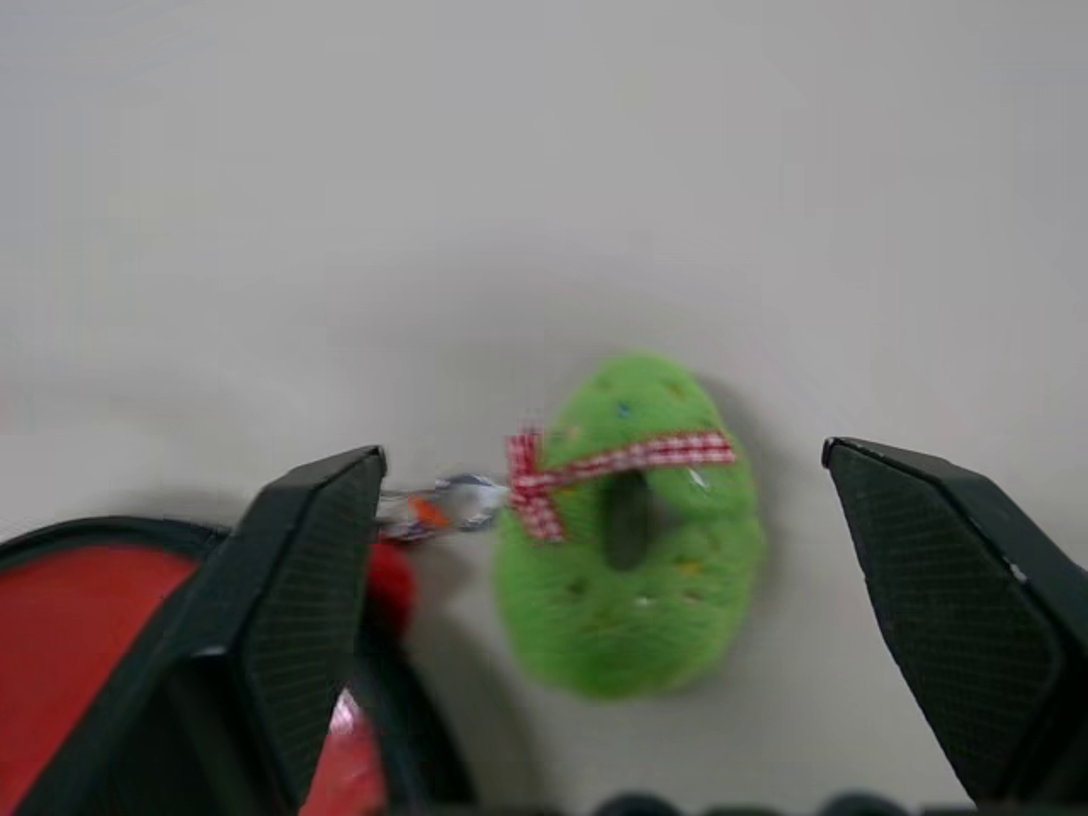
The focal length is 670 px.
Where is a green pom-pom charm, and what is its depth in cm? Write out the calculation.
Position in the image: (640, 577)
Opposite edges: (599, 372), (650, 694)
Size in the image = √((650 − 599)² + (694 − 372)²) = 326 px
Real size ≈ 7.2 cm
Depth = focal length × real size ÷ size in the image = 670 × 7.2 ÷ 326 = 14.8 cm
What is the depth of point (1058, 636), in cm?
6.1
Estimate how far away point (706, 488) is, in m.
0.146
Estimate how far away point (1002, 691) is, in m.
0.066
